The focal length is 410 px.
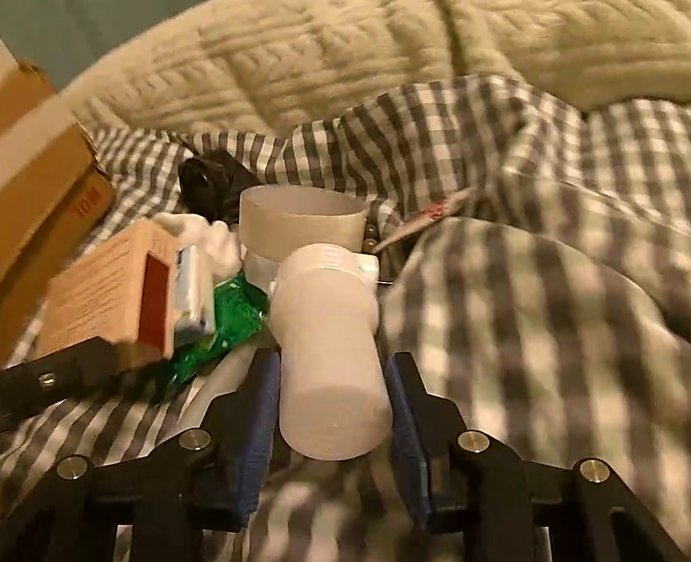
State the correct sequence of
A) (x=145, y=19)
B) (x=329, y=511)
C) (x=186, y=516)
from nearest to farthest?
1. (x=186, y=516)
2. (x=329, y=511)
3. (x=145, y=19)

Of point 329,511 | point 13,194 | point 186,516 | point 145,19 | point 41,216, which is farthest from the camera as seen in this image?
point 145,19

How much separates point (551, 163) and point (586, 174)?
1.06 inches

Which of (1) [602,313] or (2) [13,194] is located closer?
(1) [602,313]

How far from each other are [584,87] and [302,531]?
0.927 ft

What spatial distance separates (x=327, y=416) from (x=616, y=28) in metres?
0.27

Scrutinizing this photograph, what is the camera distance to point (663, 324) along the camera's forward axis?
9.0 centimetres

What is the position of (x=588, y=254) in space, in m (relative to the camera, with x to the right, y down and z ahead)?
(0.078, -0.007, 0.117)

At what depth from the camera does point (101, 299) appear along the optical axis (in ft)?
0.60

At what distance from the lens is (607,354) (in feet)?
0.32

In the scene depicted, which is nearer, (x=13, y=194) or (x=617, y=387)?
(x=617, y=387)

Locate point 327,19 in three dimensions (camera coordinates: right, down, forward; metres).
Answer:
(-0.014, -0.211, 0.288)

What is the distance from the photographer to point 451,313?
0.451 ft

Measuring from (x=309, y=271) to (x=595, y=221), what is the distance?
0.11 metres

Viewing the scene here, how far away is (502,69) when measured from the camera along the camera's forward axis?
0.777 feet

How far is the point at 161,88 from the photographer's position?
352 mm

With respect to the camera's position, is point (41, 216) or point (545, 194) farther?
point (41, 216)

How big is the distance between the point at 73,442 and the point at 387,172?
0.892ft

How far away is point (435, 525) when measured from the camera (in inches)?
2.66

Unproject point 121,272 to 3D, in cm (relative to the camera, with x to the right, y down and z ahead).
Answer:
(-11.1, -0.3, 18.5)

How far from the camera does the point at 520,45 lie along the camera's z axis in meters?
0.23

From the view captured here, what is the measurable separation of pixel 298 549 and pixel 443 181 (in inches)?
8.57

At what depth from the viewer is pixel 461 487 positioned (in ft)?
0.23
